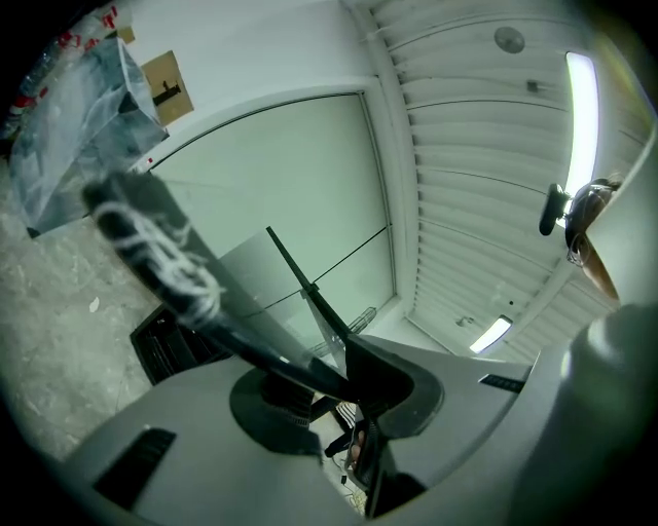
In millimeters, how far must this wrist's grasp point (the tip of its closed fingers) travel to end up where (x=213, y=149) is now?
1431

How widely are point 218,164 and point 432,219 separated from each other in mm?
2512

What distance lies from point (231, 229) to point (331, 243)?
41.67 inches

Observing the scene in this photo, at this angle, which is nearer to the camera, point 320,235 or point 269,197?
point 269,197

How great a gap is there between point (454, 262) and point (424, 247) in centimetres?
56.0

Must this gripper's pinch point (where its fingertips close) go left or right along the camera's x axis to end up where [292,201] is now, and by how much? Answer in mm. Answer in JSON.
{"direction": "left", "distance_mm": 360}

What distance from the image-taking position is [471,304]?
80.84 inches

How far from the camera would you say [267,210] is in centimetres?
126.1

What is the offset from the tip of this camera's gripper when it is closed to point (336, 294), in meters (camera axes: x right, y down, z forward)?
(0.076, 0.428, 2.101)

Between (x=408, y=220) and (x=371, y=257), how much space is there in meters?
0.785

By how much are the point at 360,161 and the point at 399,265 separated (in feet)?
6.337

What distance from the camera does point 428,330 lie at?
3340 mm

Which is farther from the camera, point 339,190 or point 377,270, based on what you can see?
point 377,270

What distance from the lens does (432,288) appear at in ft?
9.029

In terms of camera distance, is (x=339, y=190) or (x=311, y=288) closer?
(x=311, y=288)

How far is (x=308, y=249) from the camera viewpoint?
1655mm

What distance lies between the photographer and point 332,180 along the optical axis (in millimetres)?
1486

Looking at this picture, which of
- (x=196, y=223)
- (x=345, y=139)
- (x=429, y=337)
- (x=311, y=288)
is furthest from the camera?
(x=429, y=337)

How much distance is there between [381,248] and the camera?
2418mm

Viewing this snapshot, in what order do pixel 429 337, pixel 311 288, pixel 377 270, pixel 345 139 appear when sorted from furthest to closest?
pixel 429 337 > pixel 377 270 > pixel 345 139 > pixel 311 288

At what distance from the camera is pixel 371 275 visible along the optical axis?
100.10 inches

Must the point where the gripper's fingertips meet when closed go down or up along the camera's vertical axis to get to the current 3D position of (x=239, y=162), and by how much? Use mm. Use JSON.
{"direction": "up", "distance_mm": 813}

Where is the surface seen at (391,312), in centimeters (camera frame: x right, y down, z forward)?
(132.9, 114.4, 321.1)

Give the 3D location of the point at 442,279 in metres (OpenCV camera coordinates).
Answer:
(1.970, 0.334, 2.394)

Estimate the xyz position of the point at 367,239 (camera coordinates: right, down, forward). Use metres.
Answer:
(0.516, -0.300, 2.143)

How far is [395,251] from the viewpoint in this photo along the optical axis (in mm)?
2603

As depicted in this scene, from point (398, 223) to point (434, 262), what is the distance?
3.198ft
